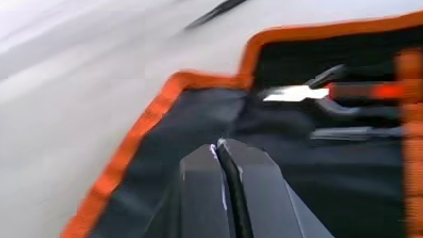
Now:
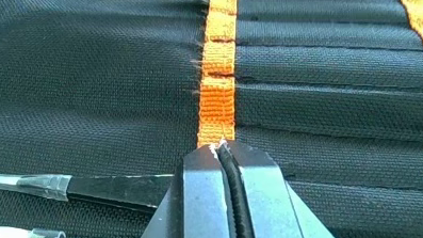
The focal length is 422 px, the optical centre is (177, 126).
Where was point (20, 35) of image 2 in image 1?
hidden
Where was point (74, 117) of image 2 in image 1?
out of view
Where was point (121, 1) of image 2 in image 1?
[327, 152]
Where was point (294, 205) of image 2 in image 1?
on the gripper
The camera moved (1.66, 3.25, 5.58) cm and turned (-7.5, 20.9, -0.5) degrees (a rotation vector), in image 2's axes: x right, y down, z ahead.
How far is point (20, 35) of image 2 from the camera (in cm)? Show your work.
Same point in image 1: hidden, so can't triangulate
Estimated depth ≈ 14.8 cm
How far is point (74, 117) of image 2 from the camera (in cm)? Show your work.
Same point in image 1: out of view, so can't triangulate
Estimated depth ≈ 12.7 cm
